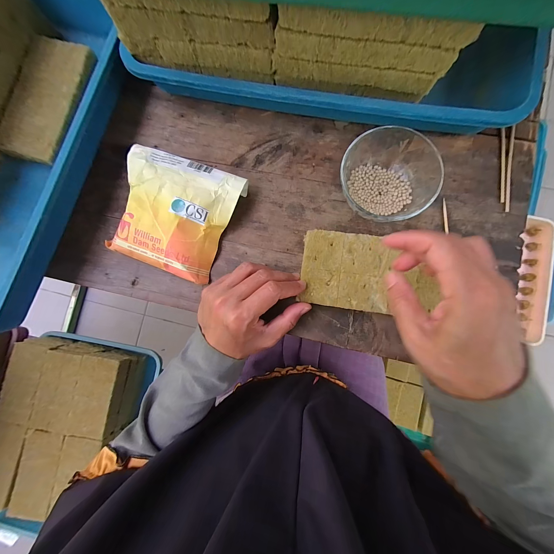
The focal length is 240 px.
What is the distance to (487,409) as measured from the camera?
138 mm

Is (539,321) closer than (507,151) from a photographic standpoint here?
No

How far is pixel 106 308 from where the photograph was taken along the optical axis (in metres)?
1.161

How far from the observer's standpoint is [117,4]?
0.202m

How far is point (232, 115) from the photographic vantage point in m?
0.288

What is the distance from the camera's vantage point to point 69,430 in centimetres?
46.0

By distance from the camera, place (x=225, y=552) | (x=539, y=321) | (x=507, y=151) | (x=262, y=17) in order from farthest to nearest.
(x=539, y=321) > (x=507, y=151) > (x=262, y=17) > (x=225, y=552)

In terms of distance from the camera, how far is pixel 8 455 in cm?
46.7

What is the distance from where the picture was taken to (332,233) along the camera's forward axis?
238mm

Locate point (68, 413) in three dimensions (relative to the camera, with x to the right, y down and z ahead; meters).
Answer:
(-0.413, 0.270, 0.467)

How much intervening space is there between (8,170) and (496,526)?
0.613m

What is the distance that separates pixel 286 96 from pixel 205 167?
0.106 m

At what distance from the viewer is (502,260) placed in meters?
0.247

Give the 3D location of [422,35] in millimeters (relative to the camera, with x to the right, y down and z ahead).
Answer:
(111, -184, 180)

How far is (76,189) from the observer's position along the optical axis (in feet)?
0.897

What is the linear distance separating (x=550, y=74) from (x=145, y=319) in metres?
2.055

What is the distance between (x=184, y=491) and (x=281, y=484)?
0.083 meters

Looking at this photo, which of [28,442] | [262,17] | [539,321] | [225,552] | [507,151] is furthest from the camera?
[539,321]

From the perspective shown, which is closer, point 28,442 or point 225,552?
point 225,552

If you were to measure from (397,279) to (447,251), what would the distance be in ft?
0.130

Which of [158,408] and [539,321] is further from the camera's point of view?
[539,321]

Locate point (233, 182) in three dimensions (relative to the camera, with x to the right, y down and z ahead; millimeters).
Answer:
(-47, -100, 251)

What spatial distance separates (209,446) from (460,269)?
273 millimetres
